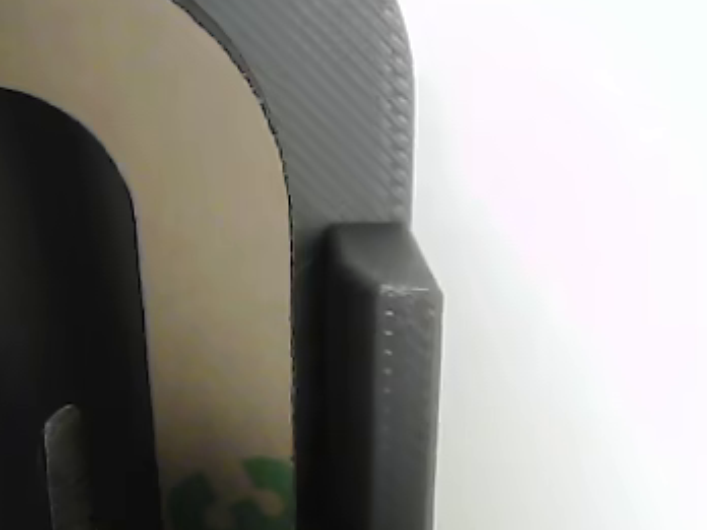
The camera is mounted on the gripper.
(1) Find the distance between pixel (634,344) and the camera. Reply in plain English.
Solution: The depth is 0.206 metres.
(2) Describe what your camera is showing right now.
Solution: It is a close-up of a dark grey, ridged plastic part with a raised bar, beside a curved tan band with green markings and a dark area, against a white background.
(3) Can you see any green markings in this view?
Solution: Yes, there are green markings near the bottom of the view.
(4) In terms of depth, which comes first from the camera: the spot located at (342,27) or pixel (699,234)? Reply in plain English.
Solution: Pretty sure it's the spot located at (342,27).
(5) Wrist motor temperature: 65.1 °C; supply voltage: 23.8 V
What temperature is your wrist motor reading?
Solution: My wrist motor is reading 65.1 °C.
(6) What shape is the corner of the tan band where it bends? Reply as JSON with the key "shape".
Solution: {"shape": "rounded"}
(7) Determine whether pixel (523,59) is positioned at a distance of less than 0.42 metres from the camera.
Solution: Yes
